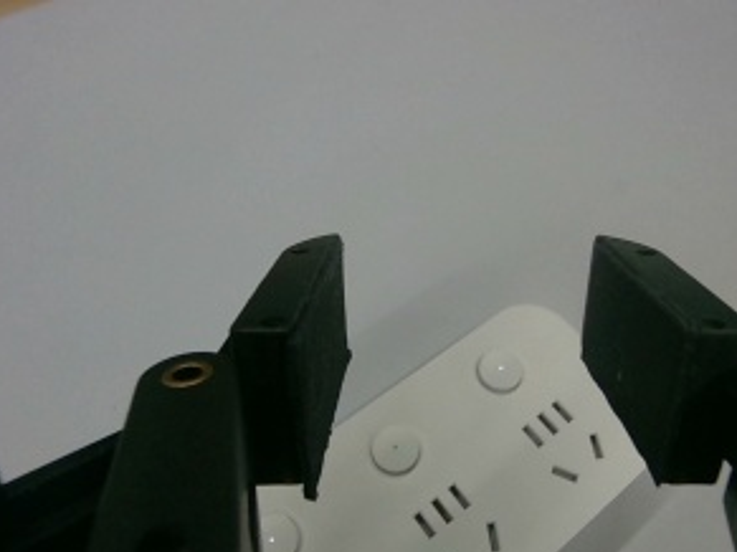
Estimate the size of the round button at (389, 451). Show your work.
Real size ~ 1.4 cm
Edge pixels: (373, 451), (419, 451)
Apparent size = 419 - 373 = 46 px
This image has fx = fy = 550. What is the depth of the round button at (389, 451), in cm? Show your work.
Depth = focal length * real size / apparent size = 550 * 1.4 / 46 = 16.7 cm
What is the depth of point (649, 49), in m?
0.320
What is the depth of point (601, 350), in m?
0.106
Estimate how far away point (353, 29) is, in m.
0.326
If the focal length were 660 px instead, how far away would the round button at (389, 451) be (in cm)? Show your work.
Depth = focal length * real size / apparent size = 660 * 1.4 / 46 = 20.1 cm
